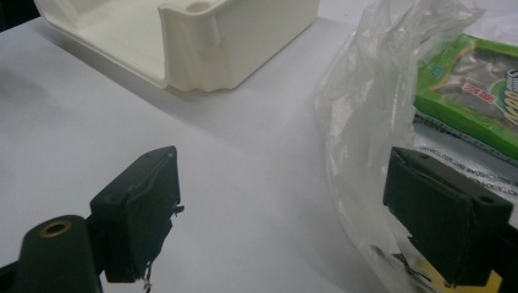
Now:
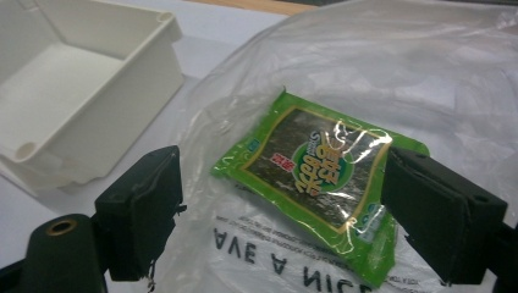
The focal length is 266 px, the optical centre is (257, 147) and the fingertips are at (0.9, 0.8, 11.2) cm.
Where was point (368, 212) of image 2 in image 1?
out of view
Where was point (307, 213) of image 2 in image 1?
out of view
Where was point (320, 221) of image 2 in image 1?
out of view
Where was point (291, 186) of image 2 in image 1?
[500, 116]
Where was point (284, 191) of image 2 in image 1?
[495, 119]
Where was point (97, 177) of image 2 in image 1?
[222, 88]
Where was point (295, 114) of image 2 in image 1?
[479, 51]
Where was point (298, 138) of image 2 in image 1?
[492, 74]
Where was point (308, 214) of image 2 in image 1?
out of view
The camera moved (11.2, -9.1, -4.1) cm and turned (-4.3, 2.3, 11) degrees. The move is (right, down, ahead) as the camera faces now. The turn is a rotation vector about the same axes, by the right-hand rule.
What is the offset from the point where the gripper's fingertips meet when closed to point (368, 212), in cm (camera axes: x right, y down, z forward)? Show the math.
Match in image 1: out of view, so can't triangulate
Depth by eye ≈ 18.7 cm
Right of the camera = (x − centre x) × depth ÷ focal length = (368 − 257) × 18.7 ÷ 266 = 7.8 cm
Down from the camera = (y − centre y) × depth ÷ focal length = (212 − 147) × 18.7 ÷ 266 = 4.6 cm
Offset = (right, down, depth) − fingertips = (7.8, 4.6, 18.7) − (0.9, 0.8, 11.2) = (6.9, 3.8, 7.5) cm
Between the fingers? no
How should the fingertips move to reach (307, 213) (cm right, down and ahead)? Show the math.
Match in image 1: out of view, so can't triangulate
Depth by eye ≈ 19.7 cm
Right of the camera = (x − centre x) × depth ÷ focal length = (307 − 257) × 19.7 ÷ 266 = 3.7 cm
Down from the camera = (y − centre y) × depth ÷ focal length = (213 − 147) × 19.7 ÷ 266 = 4.9 cm
Offset = (right, down, depth) − fingertips = (3.7, 4.9, 19.7) − (0.9, 0.8, 11.2) = (2.8, 4.1, 8.5) cm
Between the fingers? no
